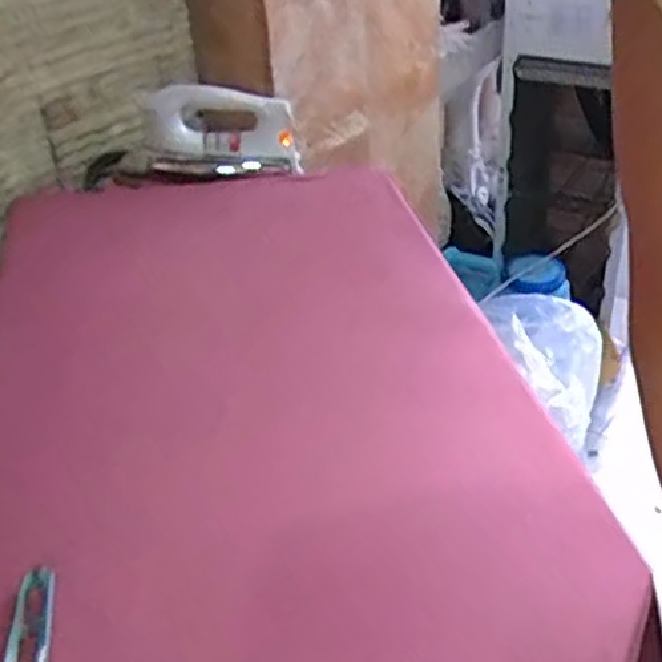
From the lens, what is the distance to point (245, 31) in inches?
48.92

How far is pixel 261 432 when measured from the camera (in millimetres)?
649

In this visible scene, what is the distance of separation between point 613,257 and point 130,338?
1366 mm

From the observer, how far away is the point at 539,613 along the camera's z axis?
50.2 centimetres

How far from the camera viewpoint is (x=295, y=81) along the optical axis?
120.3 cm

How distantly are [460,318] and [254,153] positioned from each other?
0.432 m

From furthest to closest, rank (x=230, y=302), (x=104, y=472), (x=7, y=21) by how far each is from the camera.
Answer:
(x=7, y=21) > (x=230, y=302) > (x=104, y=472)

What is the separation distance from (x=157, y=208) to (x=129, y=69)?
342 millimetres

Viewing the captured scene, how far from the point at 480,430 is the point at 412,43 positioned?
2.967 feet

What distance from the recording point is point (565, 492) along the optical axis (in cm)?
57.7

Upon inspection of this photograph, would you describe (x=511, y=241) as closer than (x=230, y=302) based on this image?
No

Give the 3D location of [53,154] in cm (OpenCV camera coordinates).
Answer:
(-37.5, -23.8, 113.2)

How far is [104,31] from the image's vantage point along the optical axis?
1151 mm

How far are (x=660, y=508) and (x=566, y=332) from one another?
1.671 feet

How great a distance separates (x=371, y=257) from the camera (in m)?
0.908

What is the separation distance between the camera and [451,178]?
2.063m

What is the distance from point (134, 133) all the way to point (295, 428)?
27.11 inches

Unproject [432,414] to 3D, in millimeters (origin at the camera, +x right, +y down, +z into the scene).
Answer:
(83, 68, 669)

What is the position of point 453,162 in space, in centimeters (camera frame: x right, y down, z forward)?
(30.9, -42.1, 208.1)

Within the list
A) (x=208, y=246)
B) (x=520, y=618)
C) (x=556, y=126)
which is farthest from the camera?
(x=556, y=126)

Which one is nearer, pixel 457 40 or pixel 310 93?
pixel 310 93

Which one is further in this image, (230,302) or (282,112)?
(282,112)

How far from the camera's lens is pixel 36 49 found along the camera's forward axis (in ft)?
3.552
